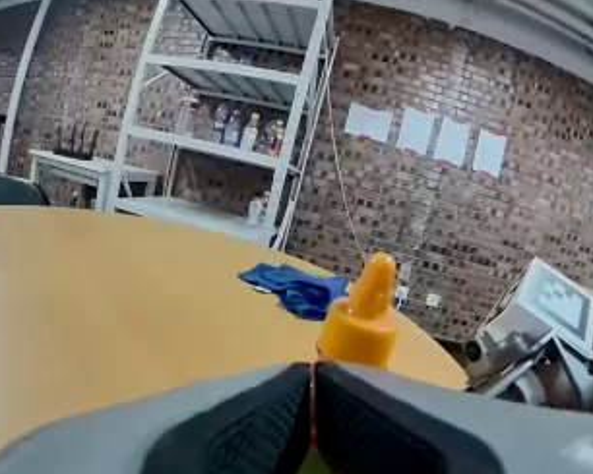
1. camera to point (332, 91) longer than camera to the bottle at (355, 327)?
Yep.
2. Report the depth value at point (117, 285).
0.391 meters.
3. I want to know how far point (326, 2) is from the camera.
1.204 meters.
4. At what distance from the camera does point (64, 360) appear?
0.224 meters.
5. If I'm looking through this camera, how far away is point (107, 204)?
1.538 meters.
6. What depth would a depth sensor at the camera report for point (411, 310)?
2.003 meters.
7. If I drew a straight line from the bottle at (355, 327) to point (107, 204), how long would it be?
1.827 meters.
8. In three-dimensional space, how far apart are point (326, 2) and point (206, 364)?
1.605 meters.
